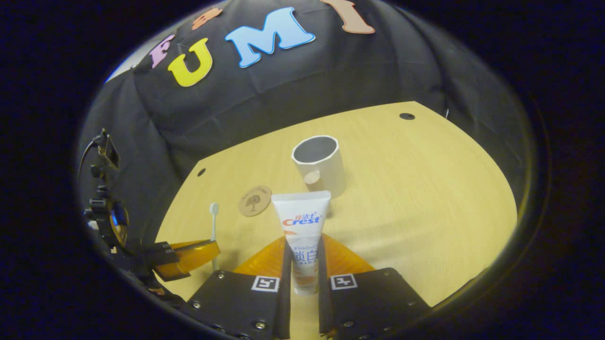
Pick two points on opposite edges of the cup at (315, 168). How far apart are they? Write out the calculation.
Actual size ≈ 6.5 cm
Edges: (300, 172), (342, 162)
Size in the image = √((342 − 300)² + (172 − 162)²) = 43 px
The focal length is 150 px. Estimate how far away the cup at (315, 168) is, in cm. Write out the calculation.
Distance from the camera = focal length × actual size ÷ size in the image = 150 × 6.5 ÷ 43 = 22.7 cm
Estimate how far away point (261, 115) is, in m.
0.642
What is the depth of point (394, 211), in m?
0.207
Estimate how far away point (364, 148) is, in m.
0.349
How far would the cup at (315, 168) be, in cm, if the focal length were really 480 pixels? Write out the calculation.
Distance from the camera = focal length × actual size ÷ size in the image = 480 × 6.5 ÷ 43 = 72.6 cm
